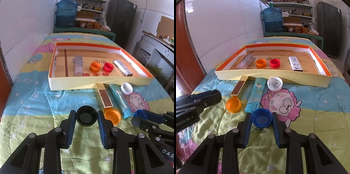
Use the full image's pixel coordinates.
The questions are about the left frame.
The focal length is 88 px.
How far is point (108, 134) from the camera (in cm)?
7.3
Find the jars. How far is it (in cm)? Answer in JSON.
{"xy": [89, 25], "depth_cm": 93.1}
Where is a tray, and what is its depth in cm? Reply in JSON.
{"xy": [100, 56], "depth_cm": 31.9}
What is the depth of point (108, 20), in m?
1.64
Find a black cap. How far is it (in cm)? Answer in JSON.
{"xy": [87, 117], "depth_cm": 12.0}
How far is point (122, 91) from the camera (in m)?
0.20
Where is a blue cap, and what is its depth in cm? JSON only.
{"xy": [139, 114], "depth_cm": 14.9}
